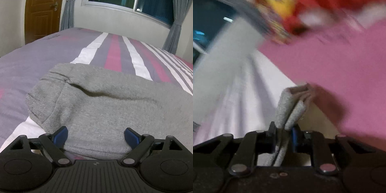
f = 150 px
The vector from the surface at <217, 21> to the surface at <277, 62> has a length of 1.780 metres.
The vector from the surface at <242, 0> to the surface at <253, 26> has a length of 0.398 metres.
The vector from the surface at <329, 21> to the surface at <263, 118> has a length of 0.310 metres.
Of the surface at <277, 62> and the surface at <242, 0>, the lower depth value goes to the surface at <277, 62>.
